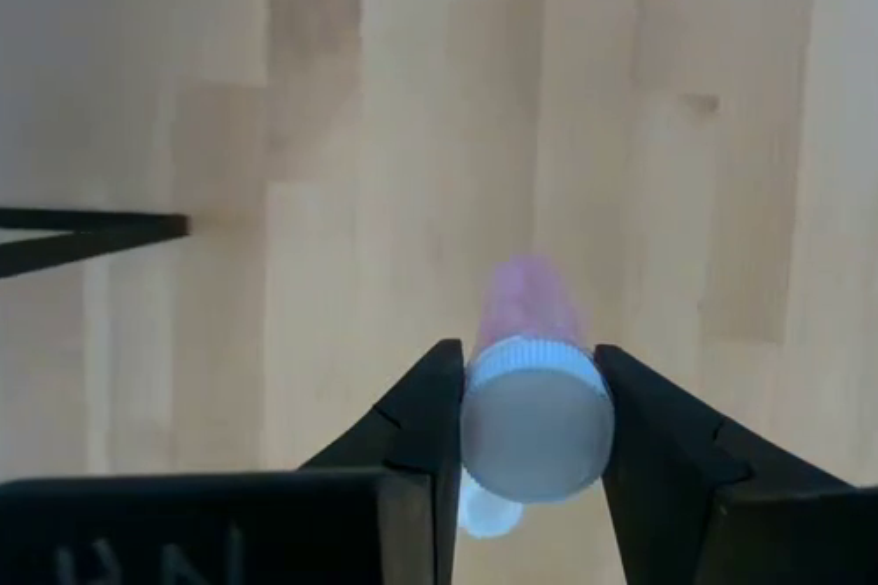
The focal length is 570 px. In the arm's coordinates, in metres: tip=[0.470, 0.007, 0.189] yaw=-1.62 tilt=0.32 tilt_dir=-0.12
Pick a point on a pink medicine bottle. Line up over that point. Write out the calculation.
Pink medicine bottle: at (527, 304)
Where the gripper would land: (538, 373)
Gap right in the picture ≈ -0.002 m
Gap up in the picture ≈ 0.013 m
Picture right, in the arm's axes = (cos(yaw), sin(yaw)) = (cos(-1.62), sin(-1.62)) = (-0.049, -0.999)
Picture up, in the arm's axes = (-sin(yaw), cos(yaw)) = (0.999, -0.049)
Move = gap right × picture right + gap up × picture up = -0.002 × (-0.049, -0.999) + 0.013 × (0.999, -0.049) = (0.013, 0.001) m
Target = tip + move = (0.470, 0.007) + (0.013, 0.001) = (0.483, 0.008) m
Distance to move = √(0.013² + 0.001²) = 0.013 m
Lined up before the move (within 0.02 m)? 0.013 < 0.02, so yes
